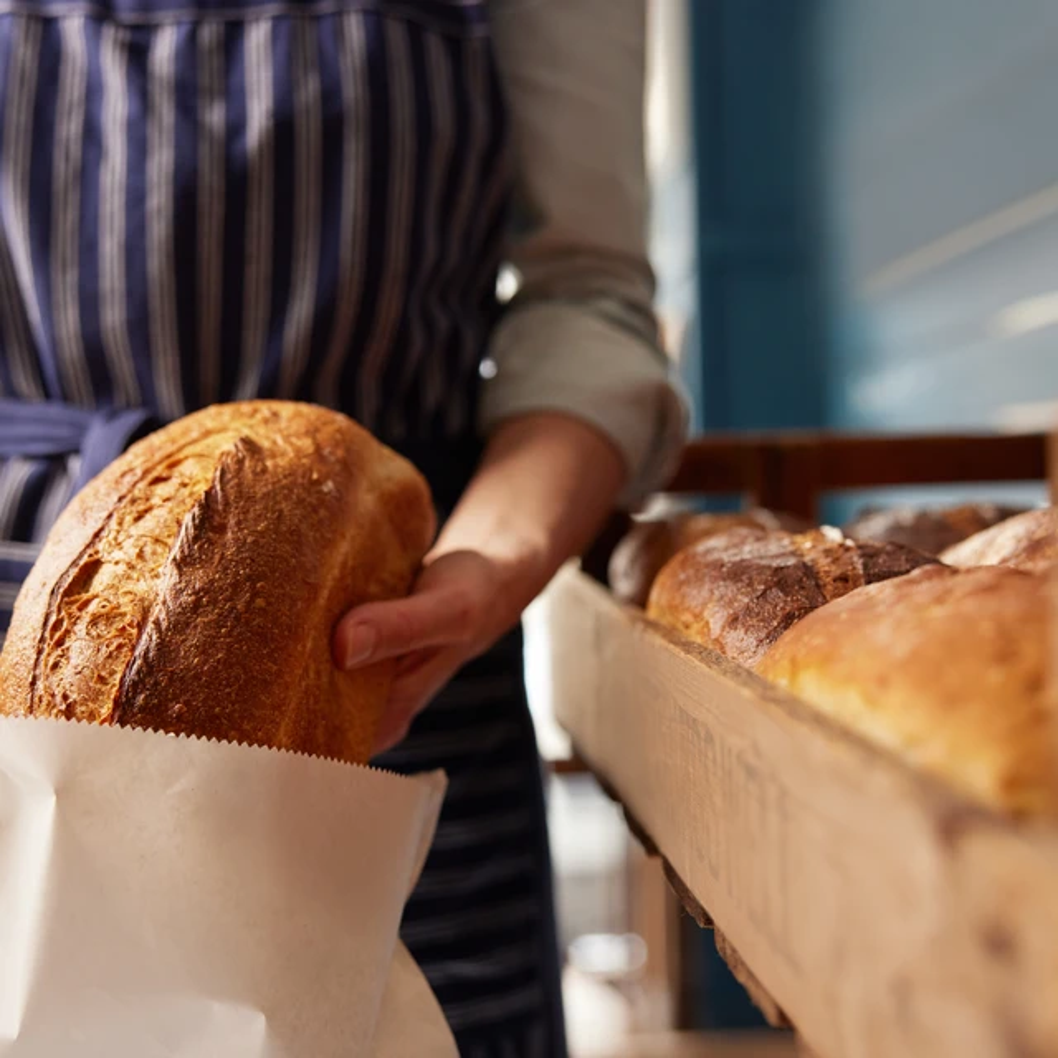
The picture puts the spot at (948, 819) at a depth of 1026mm.
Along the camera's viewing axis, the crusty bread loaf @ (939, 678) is 1149mm out.
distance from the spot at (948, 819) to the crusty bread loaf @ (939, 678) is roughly 142mm
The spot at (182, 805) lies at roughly 1388mm from the camera.
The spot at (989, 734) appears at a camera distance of 1092mm.
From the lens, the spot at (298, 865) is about 1425mm away.
